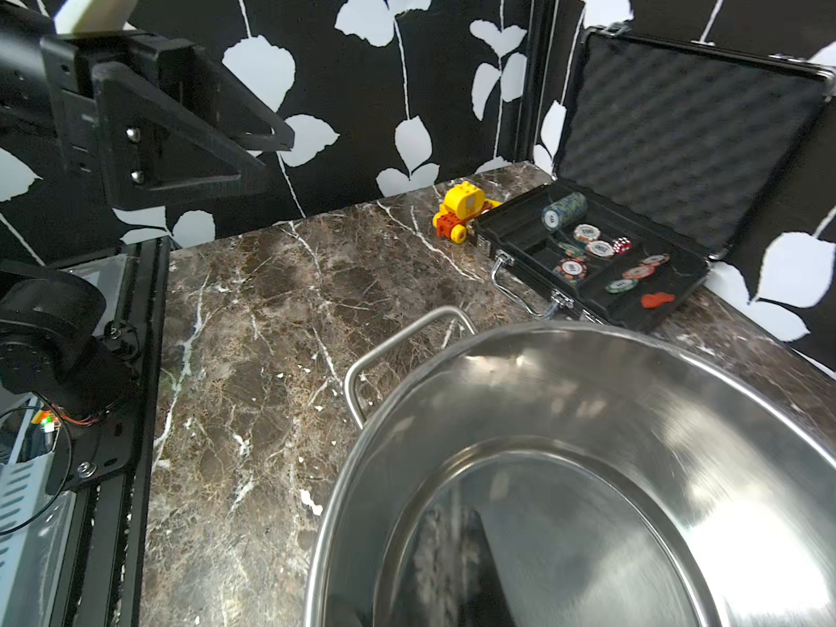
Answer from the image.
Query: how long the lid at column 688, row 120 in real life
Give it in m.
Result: 0.29 m
